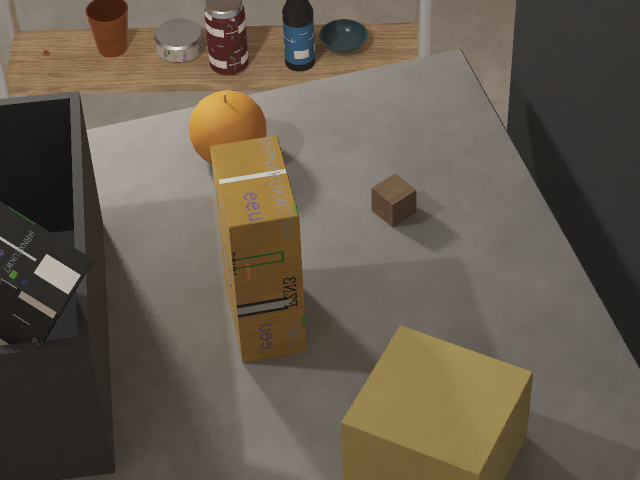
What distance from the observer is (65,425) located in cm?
133.1

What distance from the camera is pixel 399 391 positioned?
4.352ft

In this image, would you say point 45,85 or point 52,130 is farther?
point 45,85

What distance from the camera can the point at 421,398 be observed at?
132.1 cm

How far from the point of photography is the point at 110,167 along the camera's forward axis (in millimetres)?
1646

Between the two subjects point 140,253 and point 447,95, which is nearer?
point 140,253

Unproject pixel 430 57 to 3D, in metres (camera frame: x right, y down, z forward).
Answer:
(0.118, -0.195, 1.749)

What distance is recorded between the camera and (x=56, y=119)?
4.852 feet

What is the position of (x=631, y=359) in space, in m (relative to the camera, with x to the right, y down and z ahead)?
(0.277, 0.106, 1.455)

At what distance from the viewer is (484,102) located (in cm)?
169.7

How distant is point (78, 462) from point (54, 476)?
2.7cm

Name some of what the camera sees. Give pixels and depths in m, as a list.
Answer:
- block [393,200]: 1.558 m

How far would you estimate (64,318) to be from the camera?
1.504 m

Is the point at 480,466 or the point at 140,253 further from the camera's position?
the point at 140,253

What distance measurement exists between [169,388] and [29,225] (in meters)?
0.262

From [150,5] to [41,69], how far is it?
56.6 centimetres

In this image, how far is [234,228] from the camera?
1340mm

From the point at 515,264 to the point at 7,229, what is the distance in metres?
0.518
